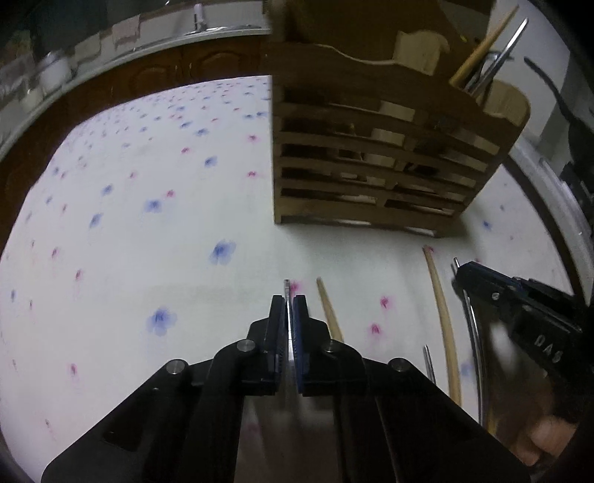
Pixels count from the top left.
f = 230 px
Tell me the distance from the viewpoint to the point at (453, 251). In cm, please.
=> about 15.4 centimetres
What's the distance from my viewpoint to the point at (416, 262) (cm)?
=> about 14.7 centimetres
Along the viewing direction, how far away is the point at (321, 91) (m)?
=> about 0.079 metres
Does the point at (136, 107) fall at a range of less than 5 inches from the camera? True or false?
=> false
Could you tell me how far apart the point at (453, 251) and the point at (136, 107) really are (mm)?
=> about 474 millimetres
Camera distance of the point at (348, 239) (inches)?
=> about 6.1 inches
